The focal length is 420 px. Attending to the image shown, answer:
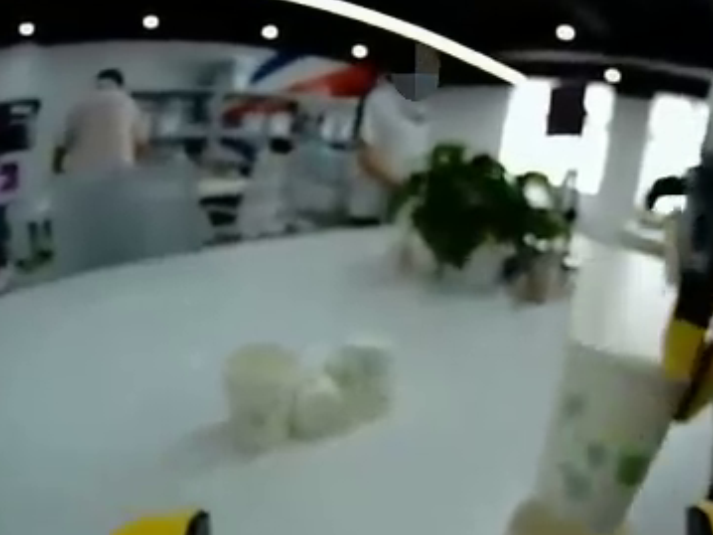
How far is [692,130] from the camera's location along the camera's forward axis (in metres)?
3.76

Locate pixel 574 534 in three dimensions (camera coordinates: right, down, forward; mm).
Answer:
(111, 139, 168)

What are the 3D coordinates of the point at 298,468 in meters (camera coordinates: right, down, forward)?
(-0.058, 0.178, 0.353)

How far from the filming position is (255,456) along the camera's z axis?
14.35 inches

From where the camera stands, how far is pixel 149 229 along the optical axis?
1061mm

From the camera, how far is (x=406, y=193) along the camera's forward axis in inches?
36.84

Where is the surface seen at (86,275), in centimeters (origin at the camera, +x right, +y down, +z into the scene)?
(-68.1, -1.0, 90.3)

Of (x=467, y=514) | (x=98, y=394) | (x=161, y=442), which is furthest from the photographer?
(x=98, y=394)

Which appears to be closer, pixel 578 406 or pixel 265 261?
pixel 578 406

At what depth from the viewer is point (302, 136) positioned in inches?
166.90

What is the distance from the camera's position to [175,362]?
0.53 m

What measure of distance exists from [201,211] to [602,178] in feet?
16.90

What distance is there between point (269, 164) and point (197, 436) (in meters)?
2.37

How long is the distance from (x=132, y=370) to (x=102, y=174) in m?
0.71

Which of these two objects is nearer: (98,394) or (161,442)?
(161,442)

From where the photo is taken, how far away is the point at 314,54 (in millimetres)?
5499

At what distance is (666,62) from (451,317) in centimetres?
473.7

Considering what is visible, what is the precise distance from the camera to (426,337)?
645 millimetres

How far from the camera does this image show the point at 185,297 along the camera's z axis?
77.1 centimetres

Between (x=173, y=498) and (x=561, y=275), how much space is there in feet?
2.77

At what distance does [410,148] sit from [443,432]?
4.656ft

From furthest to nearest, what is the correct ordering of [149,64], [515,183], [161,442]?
1. [149,64]
2. [515,183]
3. [161,442]

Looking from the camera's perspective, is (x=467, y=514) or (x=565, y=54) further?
(x=565, y=54)
